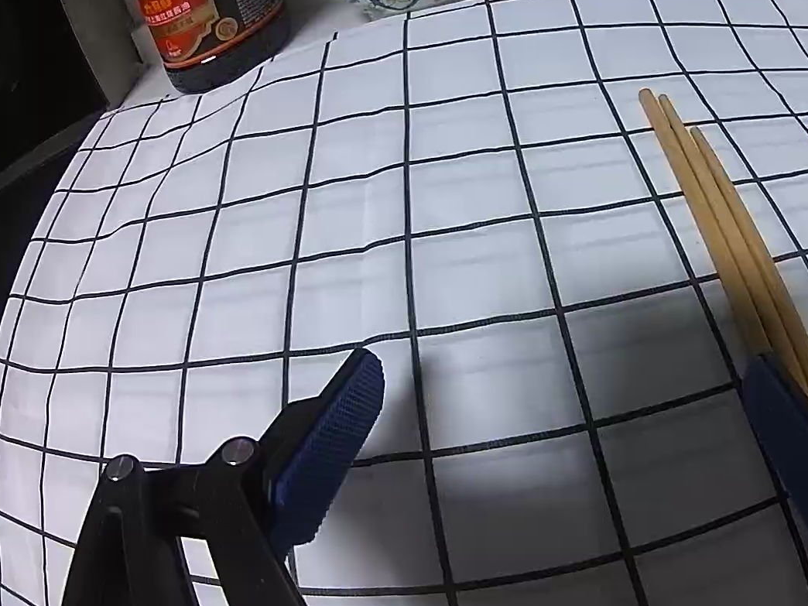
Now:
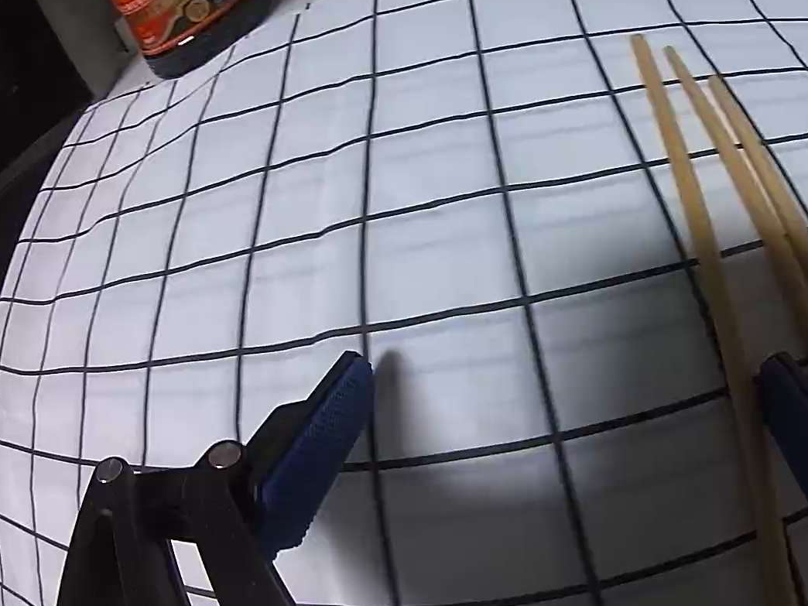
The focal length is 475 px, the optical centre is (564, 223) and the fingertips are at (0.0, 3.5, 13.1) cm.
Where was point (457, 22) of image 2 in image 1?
[483, 61]
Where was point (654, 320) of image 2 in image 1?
[669, 327]
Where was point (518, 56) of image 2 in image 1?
[540, 96]
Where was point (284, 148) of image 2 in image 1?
[322, 168]
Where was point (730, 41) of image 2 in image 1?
[727, 89]
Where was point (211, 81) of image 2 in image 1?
[241, 99]
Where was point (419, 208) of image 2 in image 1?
[459, 229]
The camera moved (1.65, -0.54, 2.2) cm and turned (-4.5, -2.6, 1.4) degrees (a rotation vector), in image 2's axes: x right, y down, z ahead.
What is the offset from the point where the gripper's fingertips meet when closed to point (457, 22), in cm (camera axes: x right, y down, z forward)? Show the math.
Same point in image 1: (483, 61)
Lens distortion: too large to triangulate
Depth by eye: about 20.1 cm
Right of the camera: about -4.9 cm
Down from the camera: about -9.3 cm
Offset = (right, down, depth) - fingertips = (-4.9, -9.3, 20.1) - (0.0, 3.5, 13.1) = (-4.9, -12.8, 7.0) cm
Would the fingertips close on that exact spot? no
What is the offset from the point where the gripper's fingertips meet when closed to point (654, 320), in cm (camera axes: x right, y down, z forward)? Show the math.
Same point in image 1: (669, 327)
Lens distortion: small
With the camera's turn undone = (669, 327) rotated by (4.5, 2.6, -1.4) degrees = (692, 287)
Disparity in x = 692 - 654 = 38 px
Pixels from centre = 692 - 564 = 128 px
Depth = (focal length * move right - pixels from centre * move ahead) / disparity = (475 * 1.65 - 128 * 2.2) / 38 = (783.75 - 281.6) / 38 = 502.15 / 38 = 13.2 cm
Right of the camera = (x - centre x) * depth / focal length = (654 - 564) * 13.2 / 475 = 2.5 cm
Down from the camera = (y - centre y) * depth / focal length = (320 - 223) * 13.2 / 475 = 2.7 cm
Offset = (right, down, depth) - fingertips = (2.5, 2.7, 13.2) - (0.0, 3.5, 13.1) = (2.5, -0.8, 0.1) cm
Would the fingertips close on that exact spot? maybe
